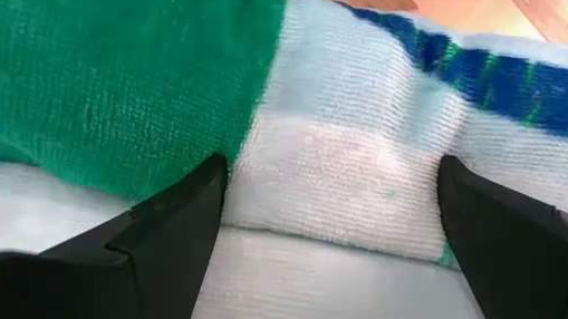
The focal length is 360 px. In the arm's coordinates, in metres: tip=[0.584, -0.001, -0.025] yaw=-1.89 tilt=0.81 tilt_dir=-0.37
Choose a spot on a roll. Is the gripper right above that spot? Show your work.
Roll: at (329, 163)
Spot straight below the gripper: (333, 184)
Gap right in the picture ≈ -0.002 m
Gap up in the picture ≈ 0.005 m
Picture right, in the arm's axes = (cos(yaw), sin(yaw)) = (cos(-1.89), sin(-1.89)) = (-0.314, -0.949)
Picture up, in the arm's axes = (-sin(yaw), cos(yaw)) = (0.949, -0.314)
Move = gap right · picture right + gap up · picture up = -0.002 · (-0.314, -0.949) + 0.005 · (0.949, -0.314) = (0.005, 0.000) m
New position = tip + move = (0.584, -0.001) + (0.005, 0.000) = (0.589, -0.001) m
Length of the move = √(0.005² + 0.000²) = 0.005 m
Lined up (within 0.02 m)? 0.005 < 0.02, so yes
